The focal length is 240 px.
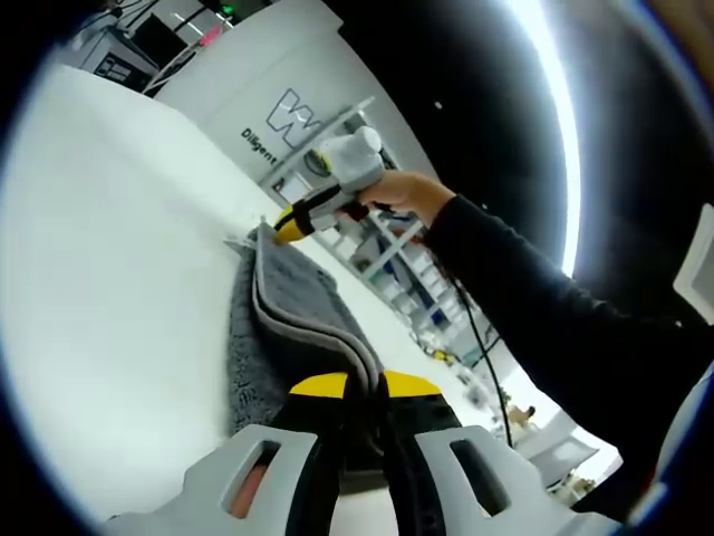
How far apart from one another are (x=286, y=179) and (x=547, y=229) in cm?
329.4

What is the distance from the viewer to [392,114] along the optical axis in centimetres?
248.5

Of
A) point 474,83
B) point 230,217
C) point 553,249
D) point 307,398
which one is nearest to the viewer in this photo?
point 307,398

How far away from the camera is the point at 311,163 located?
93.51 inches

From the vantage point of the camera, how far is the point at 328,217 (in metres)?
0.328

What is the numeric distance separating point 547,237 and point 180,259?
12.037 feet

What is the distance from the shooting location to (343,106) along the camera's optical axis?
2219 mm

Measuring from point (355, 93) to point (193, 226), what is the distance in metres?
2.772

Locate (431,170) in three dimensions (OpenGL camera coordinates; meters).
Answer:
(1.015, 1.388, -3.118)

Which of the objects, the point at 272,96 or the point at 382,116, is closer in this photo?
the point at 272,96

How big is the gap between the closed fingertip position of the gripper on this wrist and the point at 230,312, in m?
0.104

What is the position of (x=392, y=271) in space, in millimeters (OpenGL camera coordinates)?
(478, -78, -3598)

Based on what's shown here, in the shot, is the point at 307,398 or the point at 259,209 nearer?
the point at 307,398

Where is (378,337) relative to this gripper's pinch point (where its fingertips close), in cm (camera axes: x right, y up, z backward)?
(4.4, -11.4, -40.8)

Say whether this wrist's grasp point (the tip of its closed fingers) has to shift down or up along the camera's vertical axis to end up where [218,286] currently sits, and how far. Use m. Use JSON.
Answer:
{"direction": "up", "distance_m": 0.034}

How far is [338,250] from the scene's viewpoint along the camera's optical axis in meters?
2.696

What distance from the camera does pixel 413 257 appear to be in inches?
122.58

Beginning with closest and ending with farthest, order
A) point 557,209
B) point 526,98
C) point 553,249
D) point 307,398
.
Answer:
point 307,398
point 526,98
point 557,209
point 553,249

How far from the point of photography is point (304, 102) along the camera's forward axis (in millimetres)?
2024

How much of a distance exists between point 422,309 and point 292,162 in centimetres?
310.7

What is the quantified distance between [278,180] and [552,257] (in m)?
3.792

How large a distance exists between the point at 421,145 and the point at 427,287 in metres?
2.041

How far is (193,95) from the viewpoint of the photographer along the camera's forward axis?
1436 mm

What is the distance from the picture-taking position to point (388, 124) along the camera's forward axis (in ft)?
8.332

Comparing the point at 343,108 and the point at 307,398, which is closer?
the point at 307,398

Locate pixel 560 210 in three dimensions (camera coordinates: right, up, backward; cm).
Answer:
(241.9, 68.0, -204.5)

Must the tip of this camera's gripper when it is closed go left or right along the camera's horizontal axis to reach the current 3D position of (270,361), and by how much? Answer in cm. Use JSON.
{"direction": "left", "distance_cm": 5.3}
